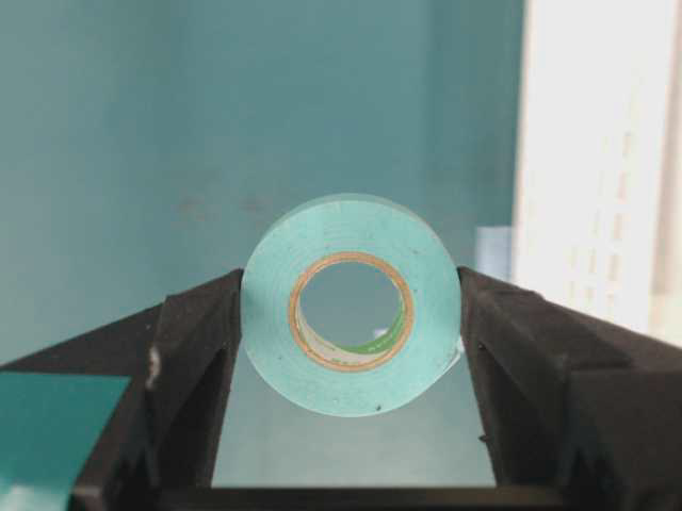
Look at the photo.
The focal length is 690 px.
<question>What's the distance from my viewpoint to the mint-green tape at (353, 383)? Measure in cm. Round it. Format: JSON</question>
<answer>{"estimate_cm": 16}</answer>
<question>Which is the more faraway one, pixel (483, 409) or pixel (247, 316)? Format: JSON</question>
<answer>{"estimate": "pixel (247, 316)"}</answer>
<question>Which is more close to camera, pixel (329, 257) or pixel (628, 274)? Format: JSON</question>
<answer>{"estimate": "pixel (329, 257)"}</answer>
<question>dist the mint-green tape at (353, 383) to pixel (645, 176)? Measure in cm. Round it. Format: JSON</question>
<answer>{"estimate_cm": 15}</answer>
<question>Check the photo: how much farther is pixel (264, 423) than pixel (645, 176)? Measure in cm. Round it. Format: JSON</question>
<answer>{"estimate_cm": 11}</answer>
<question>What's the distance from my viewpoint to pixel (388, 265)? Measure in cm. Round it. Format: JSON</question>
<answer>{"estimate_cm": 16}</answer>
